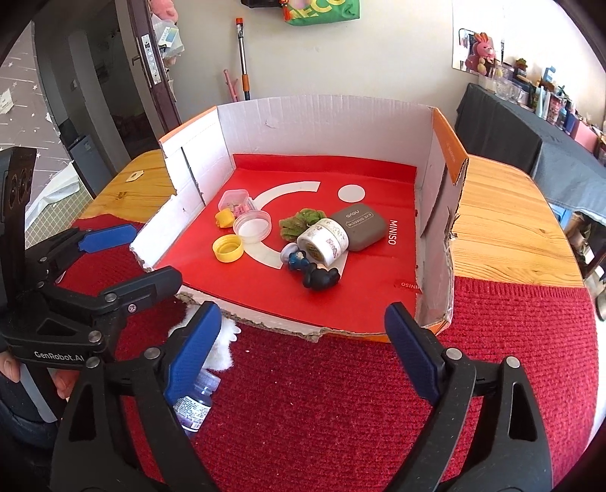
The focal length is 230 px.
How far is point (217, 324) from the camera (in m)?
0.105
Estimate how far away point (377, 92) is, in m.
0.974
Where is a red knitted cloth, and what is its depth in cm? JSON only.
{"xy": [331, 414], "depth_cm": 12.9}
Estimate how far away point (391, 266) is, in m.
0.195
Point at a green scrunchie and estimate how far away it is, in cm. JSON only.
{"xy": [293, 226], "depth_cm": 21.2}
